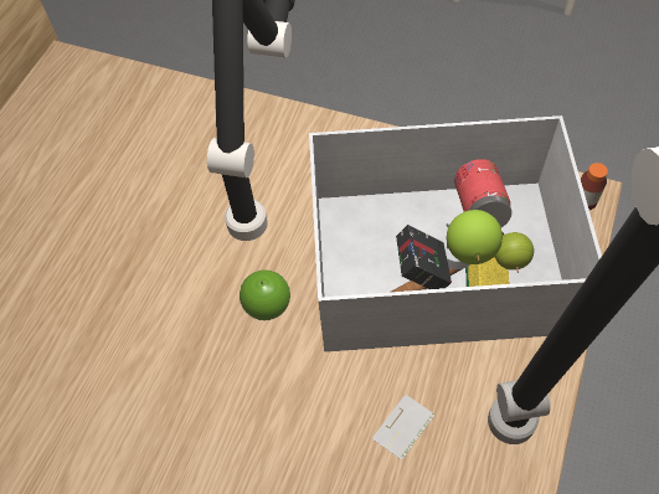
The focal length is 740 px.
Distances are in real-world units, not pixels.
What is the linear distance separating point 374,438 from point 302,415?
113 millimetres

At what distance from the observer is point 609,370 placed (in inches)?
72.01

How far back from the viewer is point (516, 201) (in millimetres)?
1283

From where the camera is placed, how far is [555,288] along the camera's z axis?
39.93 inches

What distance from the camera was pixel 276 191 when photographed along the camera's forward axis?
1320 millimetres

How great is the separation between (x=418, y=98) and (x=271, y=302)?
138.6 centimetres

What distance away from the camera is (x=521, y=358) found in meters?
1.129

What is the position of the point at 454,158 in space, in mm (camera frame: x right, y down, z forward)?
(209, -147, 1230)

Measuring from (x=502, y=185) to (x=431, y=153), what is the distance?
0.135 m

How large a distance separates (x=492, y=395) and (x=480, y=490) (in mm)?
146

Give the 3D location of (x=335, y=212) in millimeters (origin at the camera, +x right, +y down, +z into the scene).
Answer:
(11, -59, 1287)

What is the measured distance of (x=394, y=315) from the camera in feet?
3.468

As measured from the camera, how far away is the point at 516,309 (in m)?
1.062

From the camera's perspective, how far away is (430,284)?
106.9 centimetres

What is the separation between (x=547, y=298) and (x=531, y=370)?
7.85 inches

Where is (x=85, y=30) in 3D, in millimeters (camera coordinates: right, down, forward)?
(-838, -742, 2575)

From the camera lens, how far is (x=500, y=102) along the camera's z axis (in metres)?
2.321
